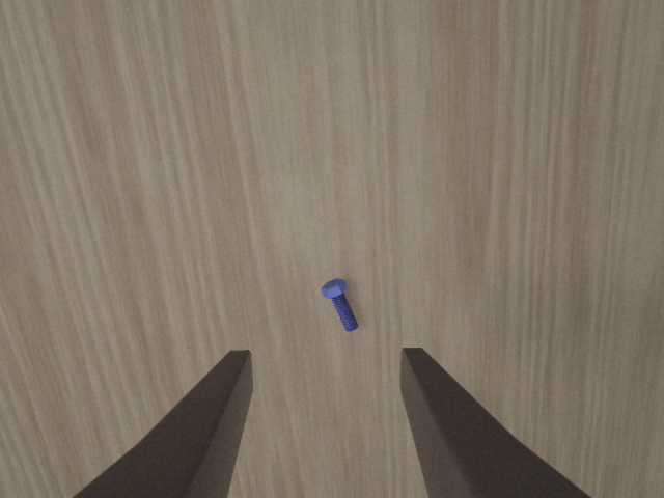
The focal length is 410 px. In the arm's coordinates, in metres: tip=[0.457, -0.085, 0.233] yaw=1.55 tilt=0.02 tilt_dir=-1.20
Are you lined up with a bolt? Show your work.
Bolt: pixel (340, 302)
Spot straight below the gripper: (330, 250)
Error right in the picture ≈ 0.008 m
Error up in the picture ≈ -0.034 m
Picture right, in the arm's axes = (cos(yaw), sin(yaw)) = (cos(1.55), sin(1.55)) = (0.021, 1.000)
Picture up, in the arm's axes = (-sin(yaw), cos(yaw)) = (-1.000, 0.021)
Move = error right * picture right + error up * picture up = 0.008 * (0.021, 1.000) + (-0.034) * (-1.000, 0.021) = (0.034, 0.007) m
New position = tip + move = (0.457, -0.085) + (0.034, 0.007) = (0.491, -0.078) m
Distance to move = sqrt(0.034^2 + 0.007^2) = 0.035 m
Lined up (within 0.02 m)? 0.035 >= 0.02, so no
